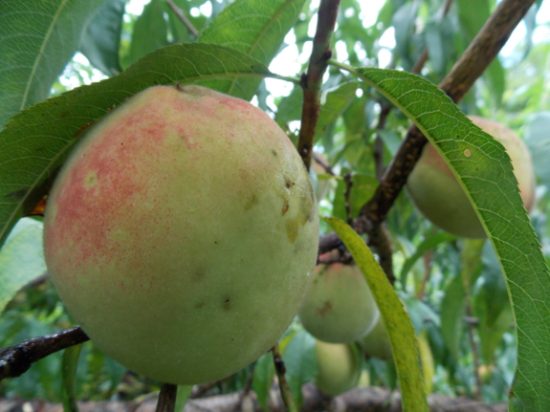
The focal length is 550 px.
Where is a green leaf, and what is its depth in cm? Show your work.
Pixel: (453, 314)
Edges: (454, 359), (457, 273)
Size in pixels = sqrt((457 - 454)**2 + (359 - 273)**2) = 86 px
Actual size ~ 7.1 cm
Distance = focal length * actual size / size in pixels = 550 * 7.1 / 86 = 45.4 cm
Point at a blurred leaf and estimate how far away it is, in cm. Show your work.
Pixel: (492, 306)
Edges: (489, 244), (492, 362)
Size in pixels = sqrt((492 - 489)**2 + (362 - 244)**2) = 118 px
Actual size ~ 8.7 cm
Distance = focal length * actual size / size in pixels = 550 * 8.7 / 118 = 40.6 cm
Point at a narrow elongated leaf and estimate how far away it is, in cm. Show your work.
Pixel: (299, 363)
Edges: (297, 407), (302, 329)
Size in pixels = sqrt((302 - 297)**2 + (407 - 329)**2) = 78 px
Actual size ~ 6.6 cm
Distance = focal length * actual size / size in pixels = 550 * 6.6 / 78 = 46.5 cm
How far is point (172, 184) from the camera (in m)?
0.205
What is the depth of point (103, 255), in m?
0.205
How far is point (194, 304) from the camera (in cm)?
20.6
